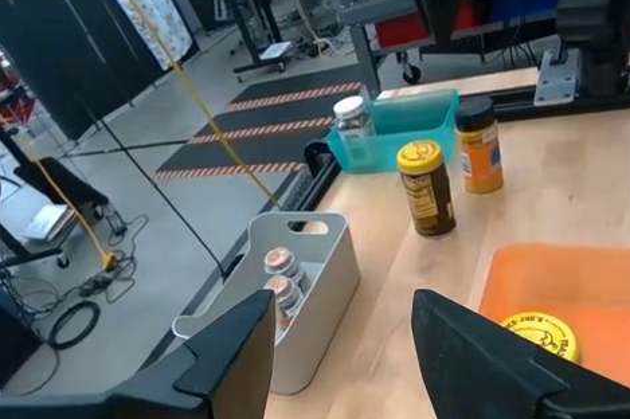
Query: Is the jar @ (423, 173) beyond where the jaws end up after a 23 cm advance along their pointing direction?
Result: yes
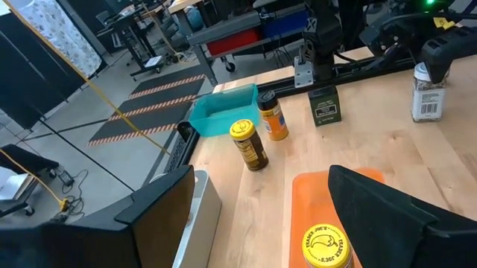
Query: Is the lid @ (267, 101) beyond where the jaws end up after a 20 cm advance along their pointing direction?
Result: yes
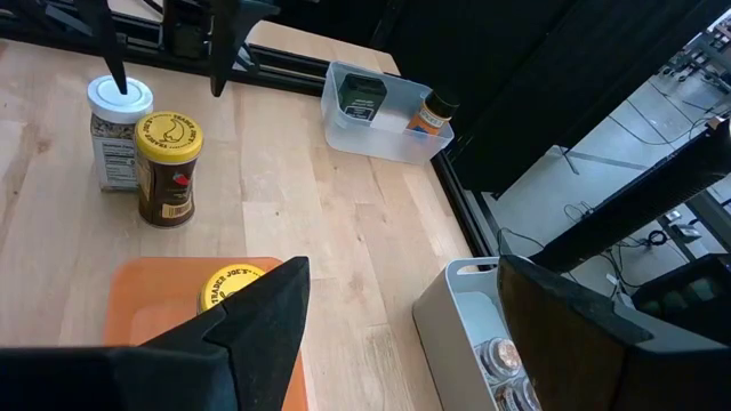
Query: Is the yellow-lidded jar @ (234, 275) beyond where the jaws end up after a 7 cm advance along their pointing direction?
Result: yes
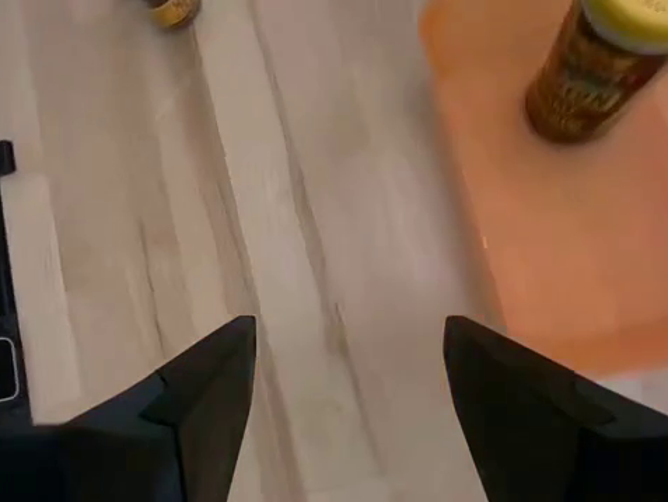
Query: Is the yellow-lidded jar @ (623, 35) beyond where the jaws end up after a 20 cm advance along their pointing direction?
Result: no
